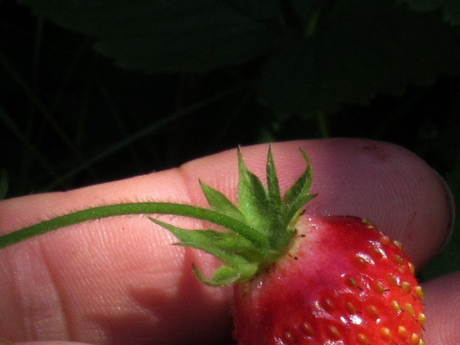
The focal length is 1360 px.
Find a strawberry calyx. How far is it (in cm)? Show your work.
Location: (252, 222)
Edge pixels: (197, 274), (311, 166)
Size in pixels = √((311 - 197)² + (274 - 166)²) = 157 px
Real size ≈ 1.5 cm
Depth = focal length × real size / size in pixels = 1360 × 1.5 / 157 = 13.0 cm
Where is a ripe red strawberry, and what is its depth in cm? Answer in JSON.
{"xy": [313, 294], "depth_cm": 13.2}
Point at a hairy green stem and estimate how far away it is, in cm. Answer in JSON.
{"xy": [88, 216], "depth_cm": 12.3}
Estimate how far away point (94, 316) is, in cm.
14.9
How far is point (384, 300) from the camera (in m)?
0.132
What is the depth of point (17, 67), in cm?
20.1
